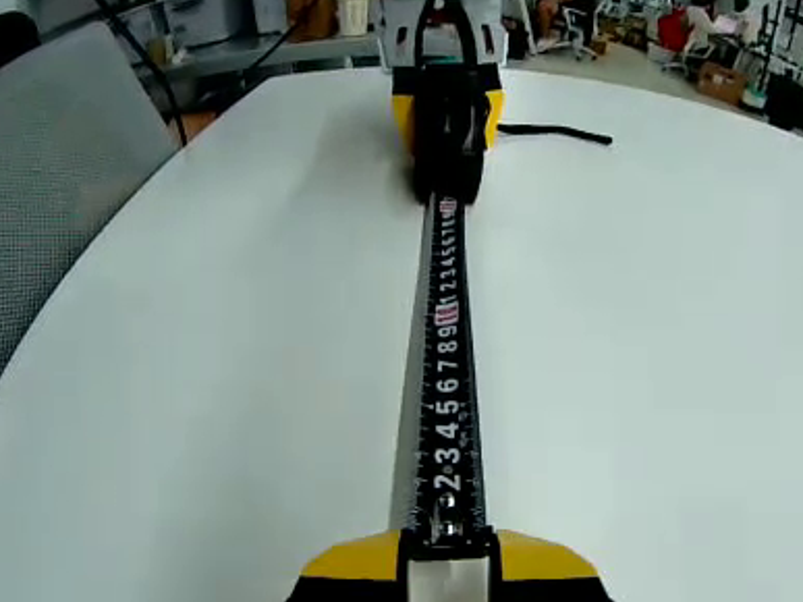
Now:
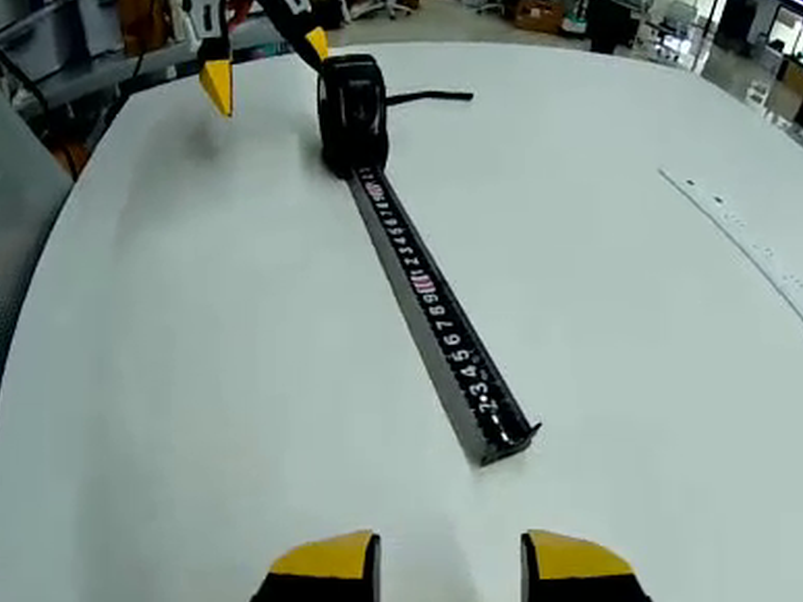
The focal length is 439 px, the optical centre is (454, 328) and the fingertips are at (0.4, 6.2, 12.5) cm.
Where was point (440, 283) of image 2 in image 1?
[465, 314]
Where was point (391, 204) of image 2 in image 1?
[456, 222]
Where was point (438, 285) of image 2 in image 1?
[462, 316]
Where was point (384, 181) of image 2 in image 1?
[464, 202]
